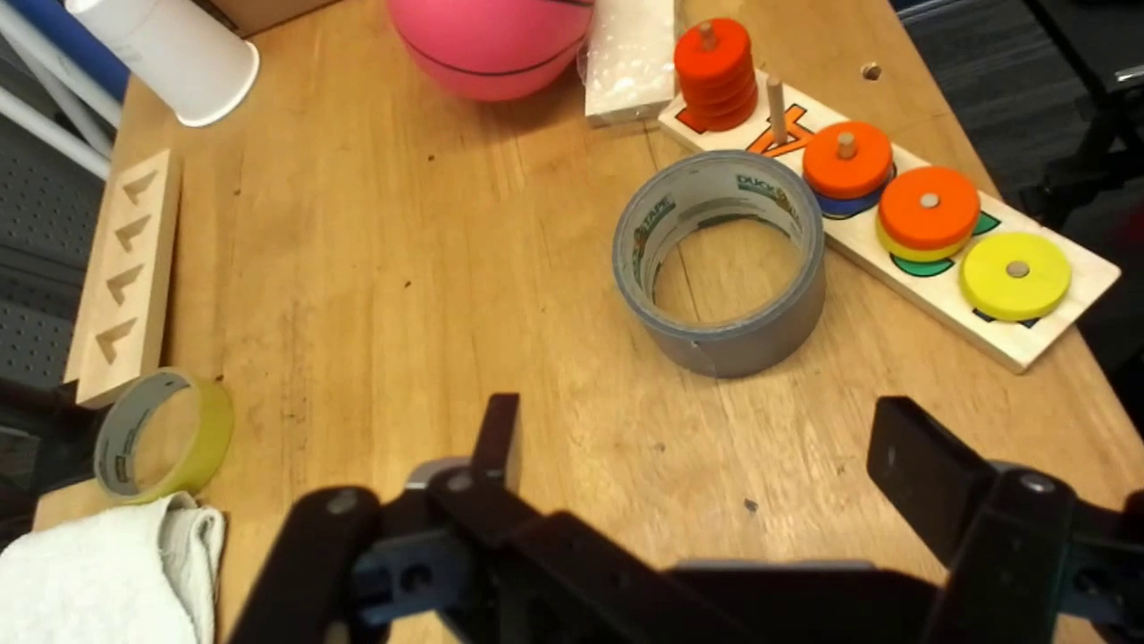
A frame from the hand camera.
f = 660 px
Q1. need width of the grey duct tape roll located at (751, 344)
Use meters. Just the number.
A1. 0.088

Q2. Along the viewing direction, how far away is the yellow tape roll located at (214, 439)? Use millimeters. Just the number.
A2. 390

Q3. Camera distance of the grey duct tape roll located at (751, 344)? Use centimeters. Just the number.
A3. 26.8

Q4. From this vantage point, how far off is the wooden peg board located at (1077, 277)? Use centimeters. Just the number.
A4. 25.5

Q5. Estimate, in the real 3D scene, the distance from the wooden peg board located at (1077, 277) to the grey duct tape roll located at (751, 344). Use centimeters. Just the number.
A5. 12.6

